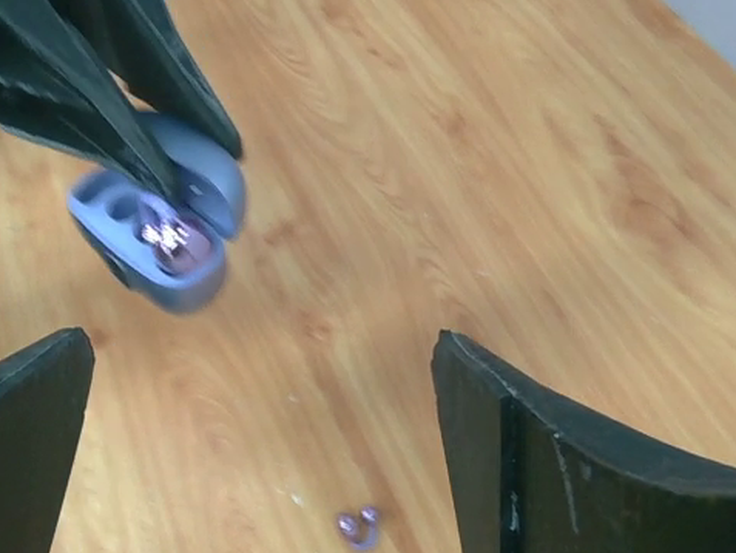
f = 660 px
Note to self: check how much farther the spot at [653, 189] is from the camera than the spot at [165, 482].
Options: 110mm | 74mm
110mm
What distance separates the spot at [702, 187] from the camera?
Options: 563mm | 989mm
563mm
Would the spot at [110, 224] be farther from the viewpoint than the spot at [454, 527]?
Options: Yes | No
No
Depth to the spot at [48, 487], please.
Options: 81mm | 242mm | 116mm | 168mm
116mm
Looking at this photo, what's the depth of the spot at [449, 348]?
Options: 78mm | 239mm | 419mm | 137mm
137mm
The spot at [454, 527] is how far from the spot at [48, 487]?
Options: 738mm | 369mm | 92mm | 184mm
369mm
